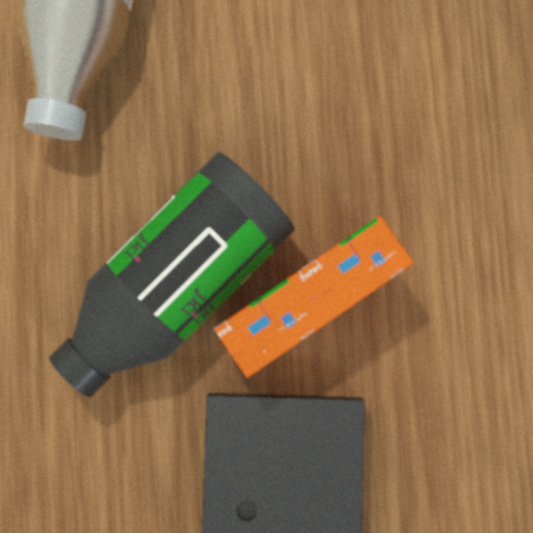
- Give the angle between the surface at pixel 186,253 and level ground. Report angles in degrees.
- approximately 3 degrees
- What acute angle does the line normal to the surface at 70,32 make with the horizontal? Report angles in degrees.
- approximately 62 degrees
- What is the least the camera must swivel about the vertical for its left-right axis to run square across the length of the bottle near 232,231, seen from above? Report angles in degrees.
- approximately 43 degrees
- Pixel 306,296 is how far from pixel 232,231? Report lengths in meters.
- approximately 0.047 m
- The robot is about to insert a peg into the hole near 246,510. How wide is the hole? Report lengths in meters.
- approximately 0.011 m
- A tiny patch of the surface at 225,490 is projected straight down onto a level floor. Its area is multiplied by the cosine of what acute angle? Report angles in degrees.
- approximately 0 degrees
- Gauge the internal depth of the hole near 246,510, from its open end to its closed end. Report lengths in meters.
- approximately 0.005 m
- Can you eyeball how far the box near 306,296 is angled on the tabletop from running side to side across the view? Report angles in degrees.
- approximately 34 degrees
